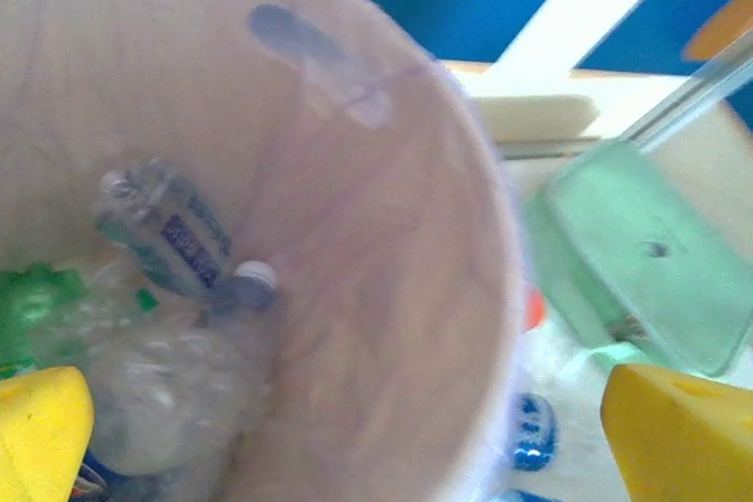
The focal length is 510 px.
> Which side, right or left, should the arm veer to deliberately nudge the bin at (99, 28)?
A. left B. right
A
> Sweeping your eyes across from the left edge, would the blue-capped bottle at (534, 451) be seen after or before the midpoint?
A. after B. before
A
